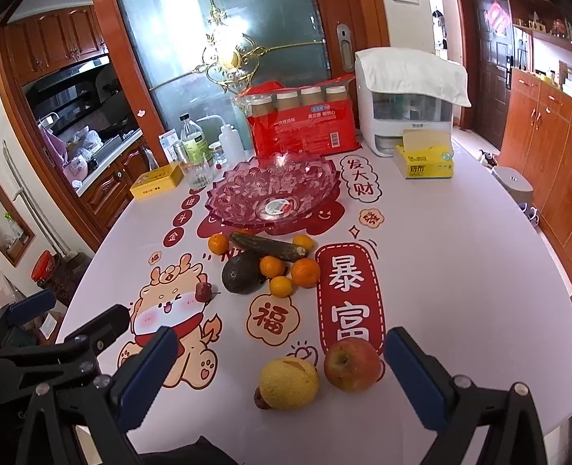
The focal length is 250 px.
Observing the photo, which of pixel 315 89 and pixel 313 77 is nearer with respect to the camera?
pixel 315 89

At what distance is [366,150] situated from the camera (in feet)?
2.18

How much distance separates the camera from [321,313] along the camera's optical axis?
33.9 cm

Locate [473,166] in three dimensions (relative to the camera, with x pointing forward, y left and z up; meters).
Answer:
(0.540, -0.532, 0.203)

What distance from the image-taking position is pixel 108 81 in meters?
1.56

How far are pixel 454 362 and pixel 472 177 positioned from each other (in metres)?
0.50

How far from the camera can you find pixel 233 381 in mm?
284

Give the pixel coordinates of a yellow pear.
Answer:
(288, 383)

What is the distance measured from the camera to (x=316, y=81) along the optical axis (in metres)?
0.67

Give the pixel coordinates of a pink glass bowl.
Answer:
(277, 186)

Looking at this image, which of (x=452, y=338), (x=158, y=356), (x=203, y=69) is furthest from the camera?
(x=203, y=69)

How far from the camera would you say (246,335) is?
33.3 cm

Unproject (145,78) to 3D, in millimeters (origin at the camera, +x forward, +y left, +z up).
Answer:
(629, 474, 548)

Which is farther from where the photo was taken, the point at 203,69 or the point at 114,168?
the point at 114,168

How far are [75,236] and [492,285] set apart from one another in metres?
1.82

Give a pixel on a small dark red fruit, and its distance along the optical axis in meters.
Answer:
[203, 292], 0.377 meters

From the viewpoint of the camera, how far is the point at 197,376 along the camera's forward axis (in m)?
0.29

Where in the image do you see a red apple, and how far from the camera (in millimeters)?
(353, 364), 227 millimeters

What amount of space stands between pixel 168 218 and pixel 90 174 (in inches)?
47.27

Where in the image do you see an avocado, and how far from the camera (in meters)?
(241,275), 0.363 meters

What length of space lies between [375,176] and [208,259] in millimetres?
425

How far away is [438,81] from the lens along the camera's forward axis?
426mm

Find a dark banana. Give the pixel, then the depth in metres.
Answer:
[266, 245], 0.408 metres
